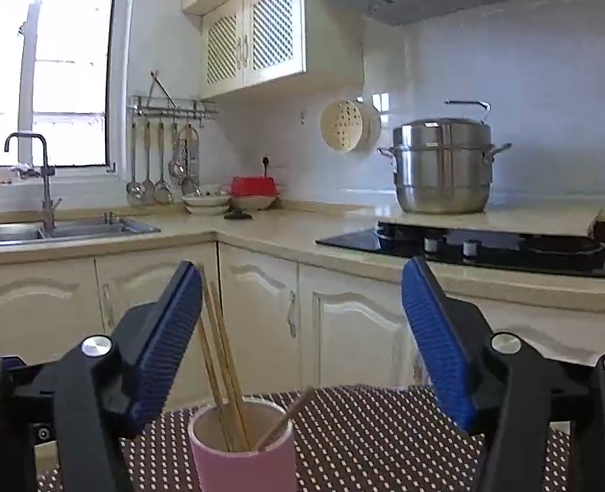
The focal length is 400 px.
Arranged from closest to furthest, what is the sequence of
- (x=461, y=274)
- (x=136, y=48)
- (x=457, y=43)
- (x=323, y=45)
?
(x=461, y=274)
(x=457, y=43)
(x=323, y=45)
(x=136, y=48)

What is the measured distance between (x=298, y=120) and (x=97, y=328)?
1.238 meters

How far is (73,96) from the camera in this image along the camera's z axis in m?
1.513

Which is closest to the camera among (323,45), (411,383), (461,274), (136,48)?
(461,274)

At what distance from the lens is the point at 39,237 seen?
1.212m

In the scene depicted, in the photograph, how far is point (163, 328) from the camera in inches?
3.62

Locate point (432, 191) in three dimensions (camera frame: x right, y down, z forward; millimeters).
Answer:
(326, -129, 981)

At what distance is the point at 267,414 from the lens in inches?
12.87

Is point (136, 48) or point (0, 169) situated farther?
point (136, 48)

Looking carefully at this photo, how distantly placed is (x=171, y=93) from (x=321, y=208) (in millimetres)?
868

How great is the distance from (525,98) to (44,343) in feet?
5.279

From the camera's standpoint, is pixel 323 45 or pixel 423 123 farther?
pixel 323 45

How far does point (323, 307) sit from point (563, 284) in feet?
1.930

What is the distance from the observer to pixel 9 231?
1.204 m

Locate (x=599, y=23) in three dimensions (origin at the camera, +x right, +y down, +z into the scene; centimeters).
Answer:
(87.7, -58.4, 80.9)

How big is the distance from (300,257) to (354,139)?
67.3 centimetres

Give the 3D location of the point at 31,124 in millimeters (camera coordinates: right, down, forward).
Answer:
(-1149, -451, 1380)

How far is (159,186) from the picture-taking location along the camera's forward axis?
68.17 inches

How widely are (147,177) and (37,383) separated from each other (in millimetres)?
1775

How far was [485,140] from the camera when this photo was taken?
92.8cm

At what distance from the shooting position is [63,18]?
138.4 cm

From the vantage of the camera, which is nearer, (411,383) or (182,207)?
(411,383)

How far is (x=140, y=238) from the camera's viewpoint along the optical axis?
1.183m
